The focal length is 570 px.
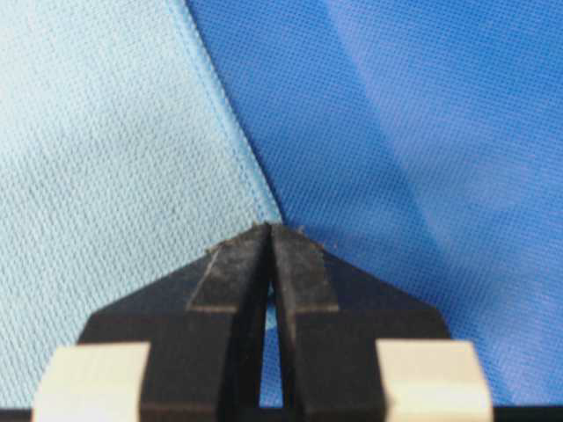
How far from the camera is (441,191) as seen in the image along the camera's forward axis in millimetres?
157

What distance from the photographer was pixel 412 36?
159mm

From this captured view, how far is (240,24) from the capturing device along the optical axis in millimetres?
156

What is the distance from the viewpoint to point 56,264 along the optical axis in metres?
0.145

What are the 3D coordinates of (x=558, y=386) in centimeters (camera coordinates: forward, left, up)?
(15.4, -7.6, -4.5)

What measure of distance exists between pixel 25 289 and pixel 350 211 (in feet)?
0.282

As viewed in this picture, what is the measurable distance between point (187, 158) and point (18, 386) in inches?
2.78

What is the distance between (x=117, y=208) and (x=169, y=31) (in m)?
0.049

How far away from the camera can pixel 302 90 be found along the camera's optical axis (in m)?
0.155

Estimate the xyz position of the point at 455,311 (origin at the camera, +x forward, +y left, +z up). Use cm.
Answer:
(15.4, -4.8, -2.5)

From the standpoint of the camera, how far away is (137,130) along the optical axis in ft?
0.487

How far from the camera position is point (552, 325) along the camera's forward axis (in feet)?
0.512

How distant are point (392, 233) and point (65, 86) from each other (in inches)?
3.72

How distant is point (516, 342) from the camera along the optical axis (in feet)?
0.508

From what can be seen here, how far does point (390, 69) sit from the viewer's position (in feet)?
0.519

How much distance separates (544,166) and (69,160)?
0.129 m

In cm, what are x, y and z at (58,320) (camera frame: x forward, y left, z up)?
(15.4, 5.9, -2.7)

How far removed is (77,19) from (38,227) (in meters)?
0.055
